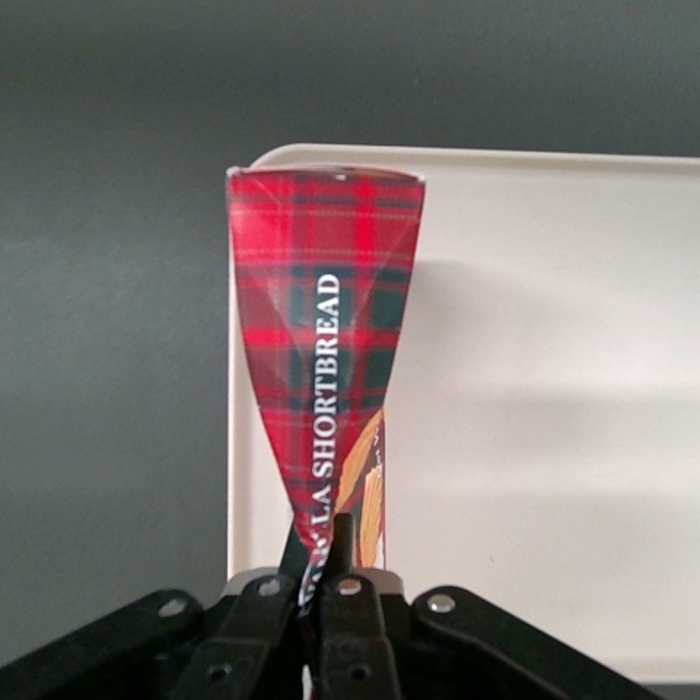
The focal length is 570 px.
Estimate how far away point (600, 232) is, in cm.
28.3
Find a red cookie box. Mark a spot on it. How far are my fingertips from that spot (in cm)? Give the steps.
Where the fingertips would meet: pixel (318, 538), depth ≈ 16.3 cm
Red cookie box: pixel (328, 395), depth ≈ 11.4 cm
Ahead = object depth - fingertip depth = 11.4 - 16.3 = -4.9 cm
Right of the fingertips ≈ 0.6 cm
Down from the fingertips ≈ -4.5 cm
Straight-line distance = √(ahead² + right² + down²) = √((-4.9)² + 0.6² + (-4.5)²) = 6.7 cm
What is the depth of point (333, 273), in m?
0.11
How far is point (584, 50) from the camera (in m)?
0.28
